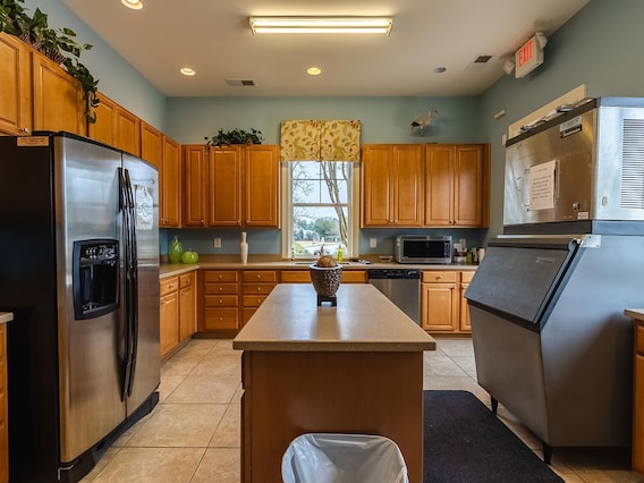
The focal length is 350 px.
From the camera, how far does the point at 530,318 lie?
185cm

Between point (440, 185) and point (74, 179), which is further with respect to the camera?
point (440, 185)

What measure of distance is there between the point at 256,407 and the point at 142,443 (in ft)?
4.48

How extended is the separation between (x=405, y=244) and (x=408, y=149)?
119 centimetres

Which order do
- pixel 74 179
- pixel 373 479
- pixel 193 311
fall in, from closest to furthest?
pixel 373 479 < pixel 74 179 < pixel 193 311

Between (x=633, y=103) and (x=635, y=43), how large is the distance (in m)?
0.97

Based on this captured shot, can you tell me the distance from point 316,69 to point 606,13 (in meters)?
2.44

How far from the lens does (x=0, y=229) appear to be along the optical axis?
1.72 meters

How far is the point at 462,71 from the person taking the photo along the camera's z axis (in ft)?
12.7

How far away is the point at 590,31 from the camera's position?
270 centimetres

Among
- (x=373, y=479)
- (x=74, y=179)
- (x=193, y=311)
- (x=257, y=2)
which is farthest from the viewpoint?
(x=193, y=311)

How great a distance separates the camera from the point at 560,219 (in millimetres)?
1993

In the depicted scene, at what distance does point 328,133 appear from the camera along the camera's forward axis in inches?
177

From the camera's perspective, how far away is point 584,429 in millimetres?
1847

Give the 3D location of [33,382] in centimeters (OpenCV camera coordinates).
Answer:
(-144, 70, 173)

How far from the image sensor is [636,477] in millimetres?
1831

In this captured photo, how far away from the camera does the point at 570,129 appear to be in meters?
1.93

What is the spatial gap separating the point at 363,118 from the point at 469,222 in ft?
6.27

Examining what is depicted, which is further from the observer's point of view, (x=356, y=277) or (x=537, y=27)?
(x=356, y=277)

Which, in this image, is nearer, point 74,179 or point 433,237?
point 74,179

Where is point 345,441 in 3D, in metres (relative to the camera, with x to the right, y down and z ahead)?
(0.08, 0.71, 1.23)

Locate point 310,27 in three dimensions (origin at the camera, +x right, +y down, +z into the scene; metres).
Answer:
(-0.10, -1.78, 2.92)

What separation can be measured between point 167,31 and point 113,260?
7.09 ft
